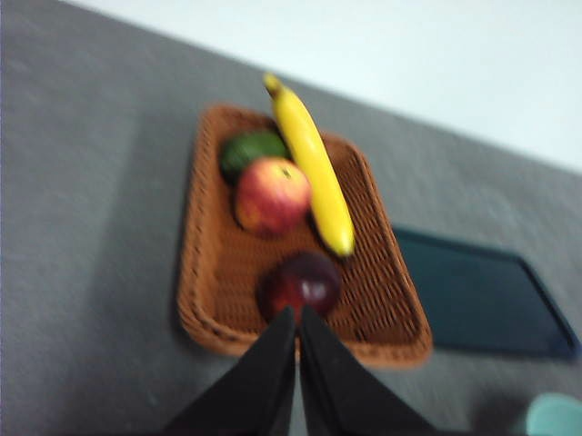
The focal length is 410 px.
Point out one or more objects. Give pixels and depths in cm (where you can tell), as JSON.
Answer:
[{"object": "plum", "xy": [302, 284], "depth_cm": 30.9}, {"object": "red-orange fruit", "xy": [271, 194], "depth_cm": 35.7}, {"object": "green fruit", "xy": [252, 148], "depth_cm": 40.5}, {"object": "banana", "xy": [311, 163], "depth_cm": 42.2}, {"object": "wicker basket", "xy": [207, 301]}]

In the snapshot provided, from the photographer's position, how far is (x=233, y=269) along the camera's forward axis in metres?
0.36

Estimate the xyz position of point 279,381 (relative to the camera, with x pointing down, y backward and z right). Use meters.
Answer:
(0.034, -0.087, -0.004)

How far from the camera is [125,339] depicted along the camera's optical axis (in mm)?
295

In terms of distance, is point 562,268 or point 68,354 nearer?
point 68,354

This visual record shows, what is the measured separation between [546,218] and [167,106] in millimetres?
639

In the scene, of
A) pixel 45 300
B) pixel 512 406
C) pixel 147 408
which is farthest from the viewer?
pixel 512 406

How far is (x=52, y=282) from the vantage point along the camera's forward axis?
0.30 m

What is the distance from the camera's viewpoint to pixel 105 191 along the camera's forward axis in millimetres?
378

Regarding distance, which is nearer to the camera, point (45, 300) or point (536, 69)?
point (45, 300)

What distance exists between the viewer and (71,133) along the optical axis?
1.353 feet

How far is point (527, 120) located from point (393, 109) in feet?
1.00

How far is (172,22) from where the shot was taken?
639mm

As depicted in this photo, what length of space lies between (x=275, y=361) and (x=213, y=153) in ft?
1.08

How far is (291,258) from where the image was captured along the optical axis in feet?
1.04

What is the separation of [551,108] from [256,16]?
2.050 feet

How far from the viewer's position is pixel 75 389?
26.2 centimetres

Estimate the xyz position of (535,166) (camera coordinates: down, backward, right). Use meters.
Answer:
(-0.109, -0.869, 0.496)
